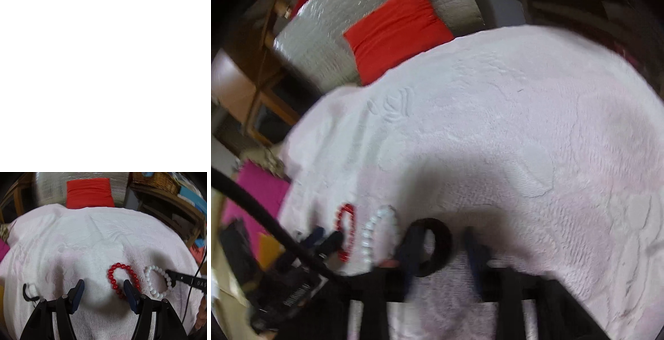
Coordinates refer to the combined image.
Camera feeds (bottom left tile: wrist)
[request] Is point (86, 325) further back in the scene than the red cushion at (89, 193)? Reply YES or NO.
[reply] NO
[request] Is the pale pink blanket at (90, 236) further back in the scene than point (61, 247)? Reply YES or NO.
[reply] YES
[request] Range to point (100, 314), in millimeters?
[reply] ~97mm
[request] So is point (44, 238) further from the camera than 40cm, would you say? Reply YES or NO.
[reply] NO
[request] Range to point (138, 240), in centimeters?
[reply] ~20.4cm
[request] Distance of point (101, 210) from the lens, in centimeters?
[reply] ~37.8cm
